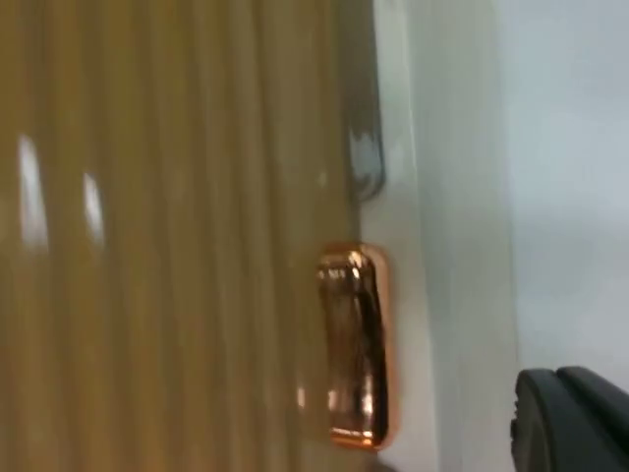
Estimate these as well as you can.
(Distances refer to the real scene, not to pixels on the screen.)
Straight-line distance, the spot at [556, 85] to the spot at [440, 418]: 153 mm.
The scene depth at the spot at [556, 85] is 241 mm.
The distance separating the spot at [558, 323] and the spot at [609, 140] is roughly 74 mm.
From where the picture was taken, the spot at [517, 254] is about 253 mm away.
